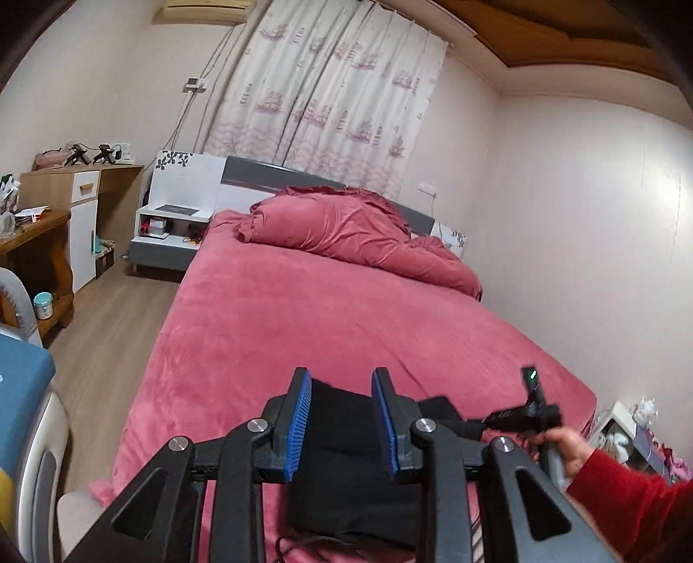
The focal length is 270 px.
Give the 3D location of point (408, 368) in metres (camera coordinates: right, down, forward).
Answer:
(0.167, 0.163, 0.628)

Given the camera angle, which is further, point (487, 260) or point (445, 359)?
point (487, 260)

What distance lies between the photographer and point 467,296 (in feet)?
5.61

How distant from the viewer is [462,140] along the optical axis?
2153 mm

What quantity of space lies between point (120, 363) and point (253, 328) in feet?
2.53

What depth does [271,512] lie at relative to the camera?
9.71 inches

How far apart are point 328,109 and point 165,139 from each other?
1280 mm

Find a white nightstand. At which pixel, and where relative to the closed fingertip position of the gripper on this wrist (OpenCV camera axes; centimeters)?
(173, 230), offset (-118.9, -55.1, 145.9)

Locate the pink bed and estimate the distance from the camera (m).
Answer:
(282, 329), 0.615 m

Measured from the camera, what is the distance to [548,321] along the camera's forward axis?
1.63 meters

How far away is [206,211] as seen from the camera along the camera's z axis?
5.443 ft

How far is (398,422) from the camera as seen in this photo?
0.260 ft

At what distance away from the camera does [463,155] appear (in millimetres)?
2248

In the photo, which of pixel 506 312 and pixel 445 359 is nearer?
pixel 445 359

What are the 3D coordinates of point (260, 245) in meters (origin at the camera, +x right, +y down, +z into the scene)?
(-0.371, -0.264, 1.189)

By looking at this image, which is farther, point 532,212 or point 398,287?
point 532,212

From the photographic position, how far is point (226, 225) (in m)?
1.39

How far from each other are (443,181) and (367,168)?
89.2cm

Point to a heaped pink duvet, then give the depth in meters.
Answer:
(360, 234), 1.410 meters

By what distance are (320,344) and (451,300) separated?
3.387 ft

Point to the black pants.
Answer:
(347, 468)
